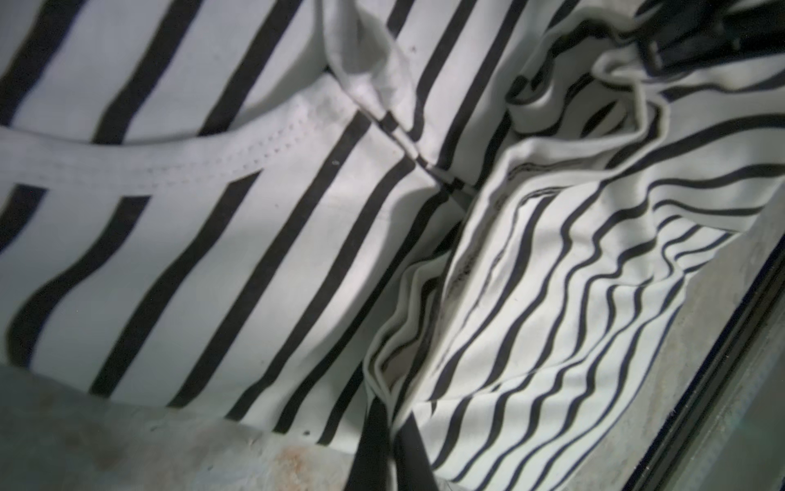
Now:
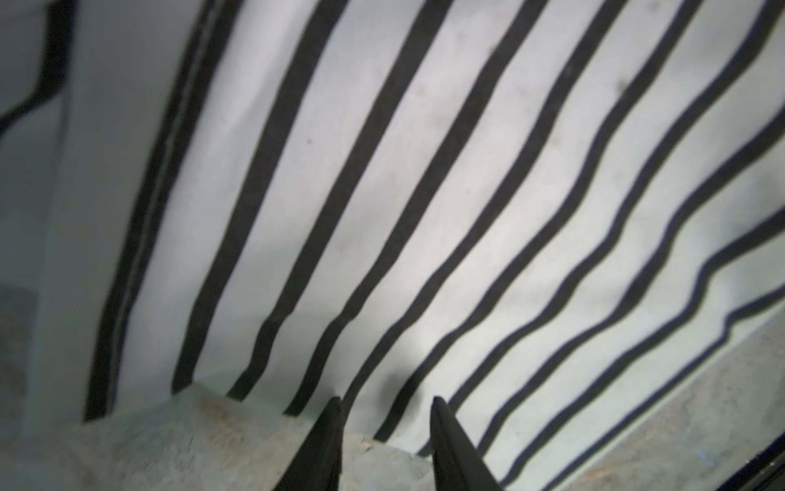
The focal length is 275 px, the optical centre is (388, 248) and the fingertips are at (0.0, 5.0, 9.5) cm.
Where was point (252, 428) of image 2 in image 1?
[318, 476]
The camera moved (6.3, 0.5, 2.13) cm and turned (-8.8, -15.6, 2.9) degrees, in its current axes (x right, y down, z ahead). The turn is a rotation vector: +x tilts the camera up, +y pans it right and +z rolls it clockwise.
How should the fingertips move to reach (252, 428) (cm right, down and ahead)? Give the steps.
Same point in image 1: (318, 476)
Lens distortion: small
With the camera's turn undone = (318, 476) rotated by (8.8, 15.6, -2.9) degrees = (407, 409)
Shift in x = 407 - 252 = 155 px
Pixels from centre = 407 - 388 = 19 px
Depth = (focal length × move right - pixels from centre × move ahead) / shift = (275 × 6.3 - 19 × 2.13) / 155 = (1732.5 - 40.47) / 155 = 1692.03 / 155 = 10.9 cm
Right of the camera ≈ -5.4 cm
Down from the camera ≈ 6.7 cm
From the fingertips = (right, down, depth) - fingertips = (-5.4, 6.7, 10.9) - (0.0, 5.0, 9.5) = (-5.4, 1.7, 1.4) cm
Between the fingers? no
